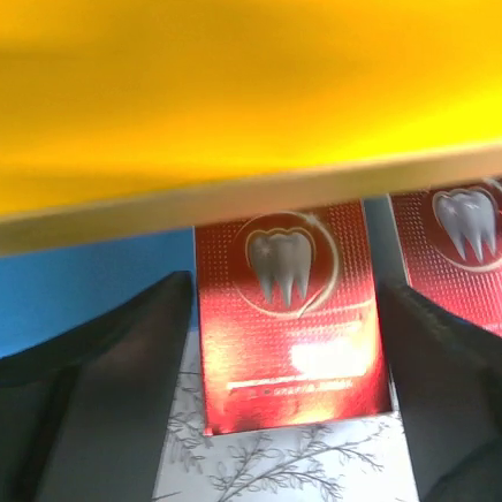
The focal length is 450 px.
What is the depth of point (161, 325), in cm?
11.6
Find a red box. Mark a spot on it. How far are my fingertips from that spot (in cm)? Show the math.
Where the fingertips would meet: at (283, 284), depth ≈ 14.9 cm
Red box: at (293, 357), depth ≈ 12.7 cm
Forward = object depth − fingertip depth = 12.7 − 14.9 = -2.2 cm
Right of the fingertips ≈ 0.3 cm
Down from the fingertips ≈ 1.8 cm
Total distance = √(forward² + right² + down²) = √((-2.2)² + 0.3² + 1.8²) = 2.9 cm
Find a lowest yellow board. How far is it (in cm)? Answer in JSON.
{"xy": [111, 86], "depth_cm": 5.4}
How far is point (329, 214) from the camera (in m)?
0.142
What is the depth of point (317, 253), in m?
0.137
